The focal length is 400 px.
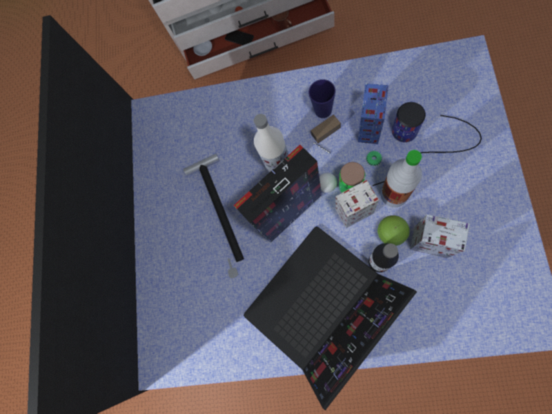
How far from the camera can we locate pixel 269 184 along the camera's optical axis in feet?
2.896

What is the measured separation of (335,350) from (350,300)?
14.7 cm

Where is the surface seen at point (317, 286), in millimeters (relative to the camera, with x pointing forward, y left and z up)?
(1089, -113, -214)

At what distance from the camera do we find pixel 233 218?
118.2cm

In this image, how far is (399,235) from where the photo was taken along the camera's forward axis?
1032 mm

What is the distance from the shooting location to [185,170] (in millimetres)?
1211

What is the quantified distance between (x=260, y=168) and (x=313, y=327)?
0.479m

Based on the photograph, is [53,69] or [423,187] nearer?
[53,69]

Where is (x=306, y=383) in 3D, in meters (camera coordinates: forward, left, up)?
(1.787, -0.136, -0.783)

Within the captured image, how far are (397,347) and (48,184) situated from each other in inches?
36.07

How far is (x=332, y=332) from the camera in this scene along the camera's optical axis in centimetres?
105.7

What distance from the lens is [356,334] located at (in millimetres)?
947

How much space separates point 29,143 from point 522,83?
2.643m

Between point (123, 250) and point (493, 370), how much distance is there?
1.562 m

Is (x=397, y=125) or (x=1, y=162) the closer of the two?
(x=397, y=125)

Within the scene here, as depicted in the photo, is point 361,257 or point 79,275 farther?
point 361,257

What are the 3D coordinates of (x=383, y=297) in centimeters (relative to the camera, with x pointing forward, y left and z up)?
(96.8, -25.8, -21.7)

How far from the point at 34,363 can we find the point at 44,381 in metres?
0.040

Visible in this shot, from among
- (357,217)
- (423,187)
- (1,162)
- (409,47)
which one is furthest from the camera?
(1,162)

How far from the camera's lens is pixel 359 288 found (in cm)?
107.2

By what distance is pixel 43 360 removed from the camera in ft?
2.536

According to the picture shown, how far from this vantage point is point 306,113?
1.226m

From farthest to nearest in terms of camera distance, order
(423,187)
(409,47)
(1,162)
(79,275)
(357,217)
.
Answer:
(1,162) > (409,47) > (423,187) > (357,217) > (79,275)
